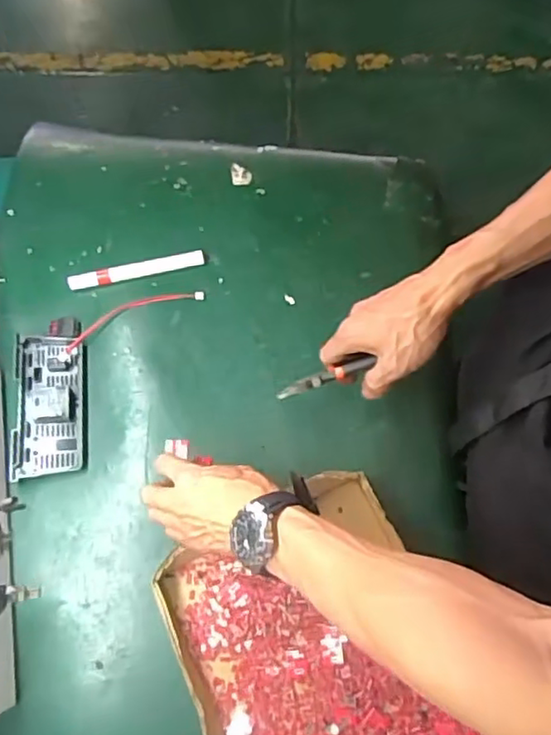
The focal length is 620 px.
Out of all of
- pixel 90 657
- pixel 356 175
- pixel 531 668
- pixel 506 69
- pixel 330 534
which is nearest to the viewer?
pixel 531 668

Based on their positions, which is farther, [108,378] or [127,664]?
[108,378]

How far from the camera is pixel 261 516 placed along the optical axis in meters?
0.48

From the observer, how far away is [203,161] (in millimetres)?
737

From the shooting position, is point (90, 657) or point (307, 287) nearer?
point (90, 657)

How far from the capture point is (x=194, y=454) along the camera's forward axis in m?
0.64

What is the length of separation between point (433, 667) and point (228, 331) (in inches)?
16.76

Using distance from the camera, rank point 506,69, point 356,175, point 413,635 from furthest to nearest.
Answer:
point 506,69, point 356,175, point 413,635

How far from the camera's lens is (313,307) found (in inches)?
27.12

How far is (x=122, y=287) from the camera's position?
686 millimetres

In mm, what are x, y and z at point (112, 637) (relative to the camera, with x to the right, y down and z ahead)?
(-156, 258, 593)

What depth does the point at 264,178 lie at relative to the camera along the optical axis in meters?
0.73

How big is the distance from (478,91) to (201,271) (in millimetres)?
1368

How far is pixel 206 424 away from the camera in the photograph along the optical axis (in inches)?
25.61

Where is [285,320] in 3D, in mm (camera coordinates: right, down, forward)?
(11, -52, 688)

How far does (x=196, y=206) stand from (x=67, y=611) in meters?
0.45

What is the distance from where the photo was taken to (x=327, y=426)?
0.65m

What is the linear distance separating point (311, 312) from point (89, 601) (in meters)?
0.37

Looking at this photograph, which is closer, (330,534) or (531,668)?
(531,668)

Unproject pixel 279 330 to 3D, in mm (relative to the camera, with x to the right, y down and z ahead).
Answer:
(4, -41, 684)

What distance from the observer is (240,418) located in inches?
25.78

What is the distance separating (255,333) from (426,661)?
412 mm

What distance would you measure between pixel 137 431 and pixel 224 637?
220 millimetres
